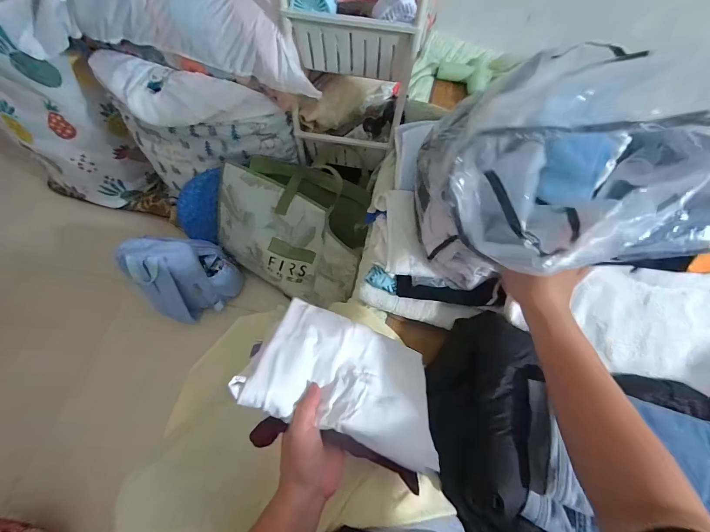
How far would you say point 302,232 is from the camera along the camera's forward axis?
0.887 m

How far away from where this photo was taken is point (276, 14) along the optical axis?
1.912 ft

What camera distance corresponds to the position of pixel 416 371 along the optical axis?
0.455m

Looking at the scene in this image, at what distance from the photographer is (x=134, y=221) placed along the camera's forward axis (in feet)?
5.051

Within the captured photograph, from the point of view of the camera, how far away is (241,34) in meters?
0.619

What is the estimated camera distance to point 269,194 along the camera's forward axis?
84.0 cm

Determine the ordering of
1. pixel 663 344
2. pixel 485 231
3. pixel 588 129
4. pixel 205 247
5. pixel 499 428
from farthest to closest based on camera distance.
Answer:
pixel 205 247 > pixel 663 344 > pixel 499 428 > pixel 485 231 > pixel 588 129

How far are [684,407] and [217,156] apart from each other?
1053mm

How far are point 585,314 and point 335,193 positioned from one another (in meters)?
0.569

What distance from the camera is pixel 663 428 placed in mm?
424

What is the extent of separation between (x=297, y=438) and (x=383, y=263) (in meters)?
0.348

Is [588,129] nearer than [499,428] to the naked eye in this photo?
Yes

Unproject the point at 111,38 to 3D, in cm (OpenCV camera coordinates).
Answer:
(-55.0, -51.3, 71.4)

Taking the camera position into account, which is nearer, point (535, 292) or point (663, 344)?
point (535, 292)

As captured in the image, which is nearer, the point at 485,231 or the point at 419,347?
the point at 485,231

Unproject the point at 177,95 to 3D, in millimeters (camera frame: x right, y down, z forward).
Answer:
(-408, -392, 727)

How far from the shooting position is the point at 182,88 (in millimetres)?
718

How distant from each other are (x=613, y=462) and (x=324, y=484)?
10.96 inches

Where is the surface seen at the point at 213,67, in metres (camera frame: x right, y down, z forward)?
(-0.309, -0.434, 0.691)

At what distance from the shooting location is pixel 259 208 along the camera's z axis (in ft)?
2.793

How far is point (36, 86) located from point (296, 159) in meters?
0.689

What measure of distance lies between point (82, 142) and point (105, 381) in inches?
34.32

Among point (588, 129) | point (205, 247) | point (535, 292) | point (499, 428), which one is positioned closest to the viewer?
point (588, 129)
